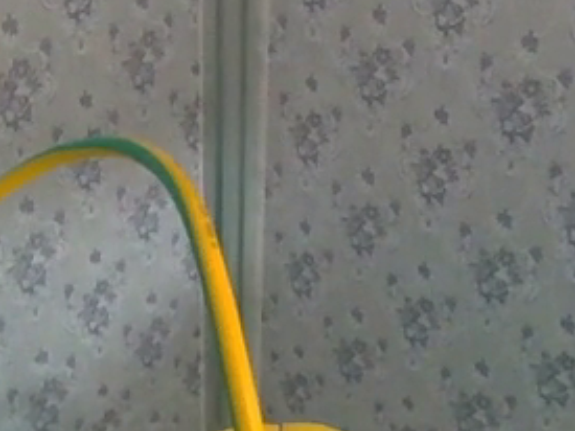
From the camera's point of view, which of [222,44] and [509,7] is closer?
[509,7]

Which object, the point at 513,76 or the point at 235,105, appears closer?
the point at 513,76

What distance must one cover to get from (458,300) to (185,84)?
0.913ft

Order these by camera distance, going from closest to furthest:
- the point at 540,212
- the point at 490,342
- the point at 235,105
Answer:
the point at 540,212 → the point at 490,342 → the point at 235,105

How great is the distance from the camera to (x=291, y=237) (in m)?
0.73

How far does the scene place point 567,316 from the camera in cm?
59.1

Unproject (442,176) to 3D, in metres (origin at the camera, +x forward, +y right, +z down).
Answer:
(0.614, 0.115, -0.029)

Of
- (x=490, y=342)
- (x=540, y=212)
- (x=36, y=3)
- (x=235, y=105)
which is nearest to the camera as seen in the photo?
(x=36, y=3)

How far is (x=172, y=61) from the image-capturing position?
651 millimetres

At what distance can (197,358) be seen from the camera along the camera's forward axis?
0.80 meters

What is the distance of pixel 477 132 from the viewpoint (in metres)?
0.58

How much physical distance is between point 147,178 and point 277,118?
0.12 meters

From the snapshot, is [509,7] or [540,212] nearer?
[509,7]

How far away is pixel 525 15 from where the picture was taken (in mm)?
534

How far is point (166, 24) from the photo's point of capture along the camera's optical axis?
2.073ft

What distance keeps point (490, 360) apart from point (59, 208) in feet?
1.14

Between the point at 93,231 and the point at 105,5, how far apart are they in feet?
0.57

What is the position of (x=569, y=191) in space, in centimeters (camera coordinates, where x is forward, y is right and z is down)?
(55.7, 19.0, -1.7)

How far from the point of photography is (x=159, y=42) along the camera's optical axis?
63.4 cm

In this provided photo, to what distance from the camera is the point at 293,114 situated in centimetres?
68.2

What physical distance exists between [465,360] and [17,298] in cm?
34.7

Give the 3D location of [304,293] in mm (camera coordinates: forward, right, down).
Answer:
(744, 15, 70)

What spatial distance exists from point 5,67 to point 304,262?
0.32 meters
